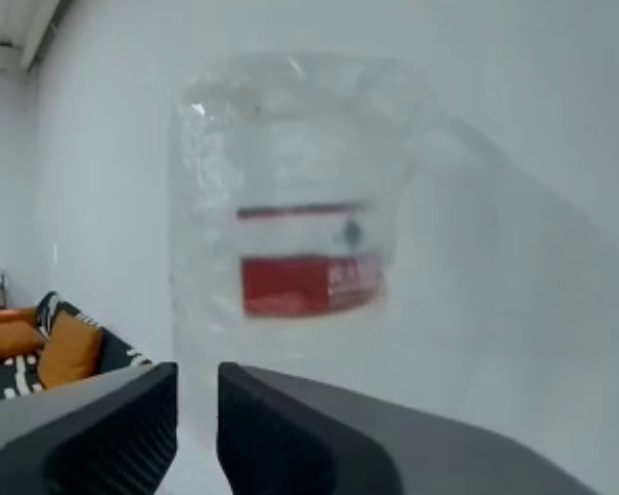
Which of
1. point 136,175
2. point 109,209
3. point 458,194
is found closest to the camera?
point 458,194

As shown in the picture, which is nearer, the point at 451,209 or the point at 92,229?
the point at 451,209

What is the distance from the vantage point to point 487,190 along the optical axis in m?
0.447

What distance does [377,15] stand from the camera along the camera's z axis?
48.1 centimetres

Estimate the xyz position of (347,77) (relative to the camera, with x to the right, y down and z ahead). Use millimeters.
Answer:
(81, -293, 528)

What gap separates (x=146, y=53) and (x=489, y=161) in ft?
3.468

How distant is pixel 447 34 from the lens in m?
0.433

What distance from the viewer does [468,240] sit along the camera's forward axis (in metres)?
0.468

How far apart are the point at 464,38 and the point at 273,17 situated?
39.4 centimetres

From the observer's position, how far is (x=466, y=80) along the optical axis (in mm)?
435

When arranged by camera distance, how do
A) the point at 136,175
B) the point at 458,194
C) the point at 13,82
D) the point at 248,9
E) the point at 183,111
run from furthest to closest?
the point at 13,82, the point at 136,175, the point at 183,111, the point at 248,9, the point at 458,194

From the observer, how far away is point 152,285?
973 mm

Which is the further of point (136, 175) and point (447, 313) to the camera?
point (136, 175)

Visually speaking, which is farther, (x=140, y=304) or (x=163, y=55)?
(x=140, y=304)

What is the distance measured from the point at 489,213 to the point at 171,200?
786mm

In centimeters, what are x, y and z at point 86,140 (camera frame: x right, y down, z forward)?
(-106.4, -52.7, 121.3)

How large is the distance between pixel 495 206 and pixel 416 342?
234 millimetres

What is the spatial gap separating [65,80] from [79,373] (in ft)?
5.683

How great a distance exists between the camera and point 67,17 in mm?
1351

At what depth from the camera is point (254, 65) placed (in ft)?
2.079

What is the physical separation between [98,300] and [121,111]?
903mm

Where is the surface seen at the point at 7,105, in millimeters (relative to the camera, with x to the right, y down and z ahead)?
(-2433, -1197, 1645)

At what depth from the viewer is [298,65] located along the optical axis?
57.7cm
